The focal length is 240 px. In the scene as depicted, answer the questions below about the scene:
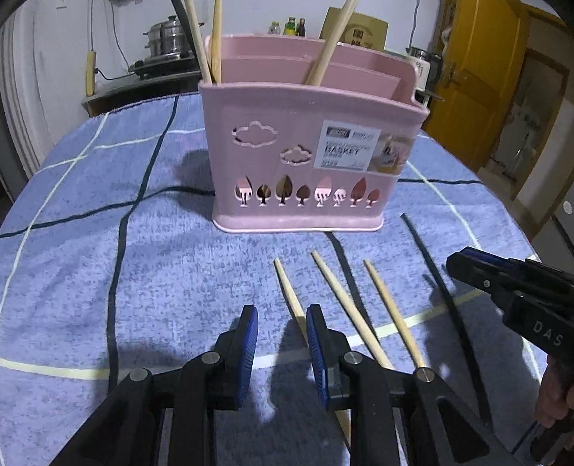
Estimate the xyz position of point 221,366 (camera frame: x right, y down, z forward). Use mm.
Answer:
(-23, 46, 72)

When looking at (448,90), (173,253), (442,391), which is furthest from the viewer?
(448,90)

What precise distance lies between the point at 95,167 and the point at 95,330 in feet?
0.76

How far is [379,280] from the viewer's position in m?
0.16

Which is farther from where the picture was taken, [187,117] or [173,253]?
[187,117]

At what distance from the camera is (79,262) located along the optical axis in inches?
5.41

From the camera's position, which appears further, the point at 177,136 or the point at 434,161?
the point at 434,161

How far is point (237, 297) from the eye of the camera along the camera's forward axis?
5.62 inches

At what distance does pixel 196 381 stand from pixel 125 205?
189 mm

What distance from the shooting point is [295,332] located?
132mm

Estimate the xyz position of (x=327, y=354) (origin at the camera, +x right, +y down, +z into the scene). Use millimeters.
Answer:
(15, 43, 77)

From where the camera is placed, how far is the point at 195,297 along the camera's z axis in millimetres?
139

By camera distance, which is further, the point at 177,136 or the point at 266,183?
the point at 177,136

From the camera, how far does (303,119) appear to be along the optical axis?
12.6 cm

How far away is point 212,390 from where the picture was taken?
0.06m

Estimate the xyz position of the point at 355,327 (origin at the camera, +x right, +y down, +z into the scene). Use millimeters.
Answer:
(43, 58, 136)

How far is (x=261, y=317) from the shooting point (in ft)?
0.45

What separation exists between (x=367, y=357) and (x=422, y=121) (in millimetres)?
144

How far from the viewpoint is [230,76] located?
136 mm

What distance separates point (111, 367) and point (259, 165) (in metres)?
0.16

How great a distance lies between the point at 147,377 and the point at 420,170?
35.3cm

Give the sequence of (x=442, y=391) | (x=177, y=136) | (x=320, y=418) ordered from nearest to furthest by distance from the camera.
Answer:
(x=442, y=391), (x=320, y=418), (x=177, y=136)

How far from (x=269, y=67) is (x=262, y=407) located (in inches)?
8.12
